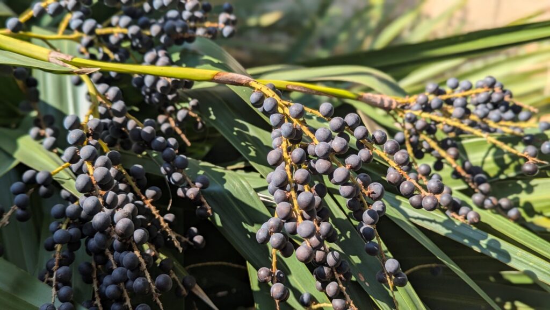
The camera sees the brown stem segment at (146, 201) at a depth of 345 mm.
